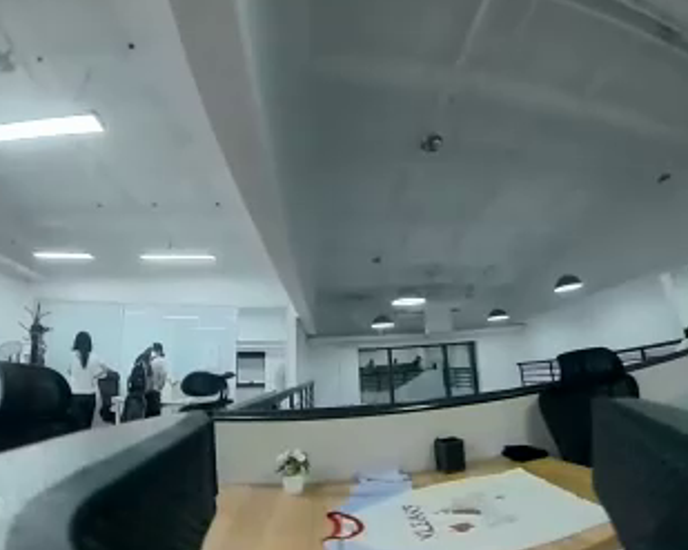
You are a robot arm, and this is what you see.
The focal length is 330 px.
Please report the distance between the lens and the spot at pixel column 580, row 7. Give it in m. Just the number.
1.63
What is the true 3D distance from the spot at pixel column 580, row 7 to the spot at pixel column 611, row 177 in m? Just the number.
3.07
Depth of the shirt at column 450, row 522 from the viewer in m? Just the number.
0.72
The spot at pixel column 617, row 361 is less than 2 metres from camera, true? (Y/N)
Y.
